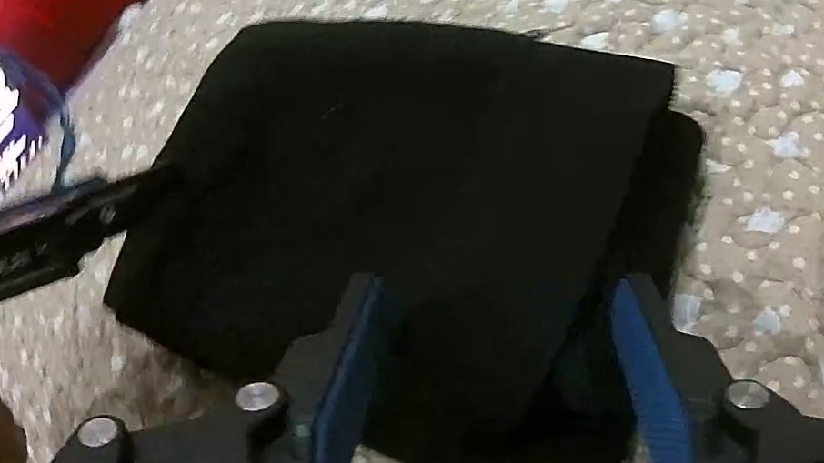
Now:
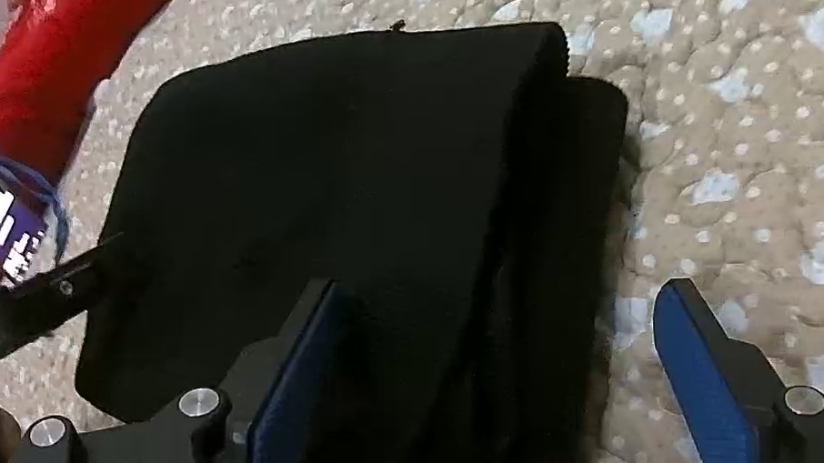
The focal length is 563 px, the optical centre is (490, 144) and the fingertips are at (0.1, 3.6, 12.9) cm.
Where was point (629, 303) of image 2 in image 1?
[685, 299]
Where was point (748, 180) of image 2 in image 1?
[791, 220]
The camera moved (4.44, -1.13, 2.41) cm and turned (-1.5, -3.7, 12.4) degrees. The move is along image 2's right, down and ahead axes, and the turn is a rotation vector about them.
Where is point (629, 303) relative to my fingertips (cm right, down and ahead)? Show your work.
Match in image 1: (685, 299)
Lens distortion: too large to triangulate
Depth ≈ 13.3 cm
Right of the camera ≈ 3.5 cm
Down from the camera ≈ 4.0 cm
Offset = (right, down, depth) - fingertips = (3.5, 4.0, 13.3) - (0.1, 3.6, 12.9) = (3.4, 0.4, 0.4) cm
If I closed now, would that point be between the fingertips? maybe
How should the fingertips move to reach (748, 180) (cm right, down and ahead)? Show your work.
Match in image 1: (791, 220)
Lens distortion: too large to triangulate
Depth ≈ 13.1 cm
Right of the camera ≈ 6.5 cm
Down from the camera ≈ 0.9 cm
Offset = (right, down, depth) - fingertips = (6.5, 0.9, 13.1) - (0.1, 3.6, 12.9) = (6.4, -2.7, 0.2) cm
If I closed now, would that point be between the fingertips? no
